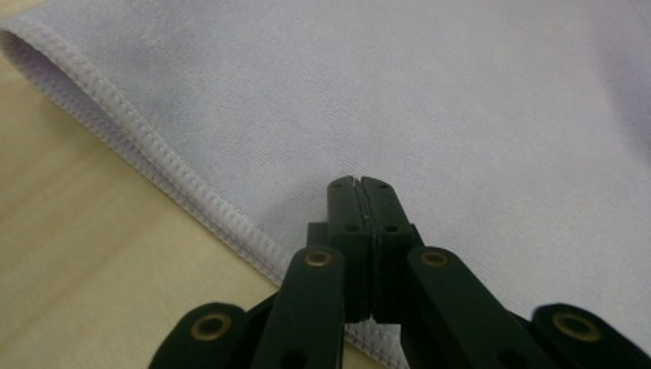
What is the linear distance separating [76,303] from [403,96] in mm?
152

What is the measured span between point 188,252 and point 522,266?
0.441 feet

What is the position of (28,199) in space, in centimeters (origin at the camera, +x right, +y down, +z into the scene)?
(-9.0, 0.4, 10.0)

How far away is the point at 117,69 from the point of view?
3.90 inches

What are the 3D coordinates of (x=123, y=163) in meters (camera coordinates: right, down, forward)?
(-0.060, -0.006, 0.098)

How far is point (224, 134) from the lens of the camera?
4.35 inches

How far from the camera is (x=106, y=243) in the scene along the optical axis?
10.1 cm

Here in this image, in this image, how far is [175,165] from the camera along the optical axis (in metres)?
0.09

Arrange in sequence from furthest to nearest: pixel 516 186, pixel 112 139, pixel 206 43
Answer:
pixel 516 186 > pixel 206 43 > pixel 112 139

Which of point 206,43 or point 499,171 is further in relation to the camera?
point 499,171

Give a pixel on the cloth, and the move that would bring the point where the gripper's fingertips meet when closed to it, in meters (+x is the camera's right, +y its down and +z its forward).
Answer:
(430, 99), offset (0.045, -0.052, 0.058)

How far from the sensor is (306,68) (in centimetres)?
14.5

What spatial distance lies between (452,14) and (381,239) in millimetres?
186

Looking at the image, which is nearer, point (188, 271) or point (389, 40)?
point (188, 271)

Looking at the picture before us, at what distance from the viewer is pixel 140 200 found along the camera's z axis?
109 mm

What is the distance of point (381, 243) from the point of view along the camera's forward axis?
0.252 ft

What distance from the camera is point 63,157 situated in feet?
0.36
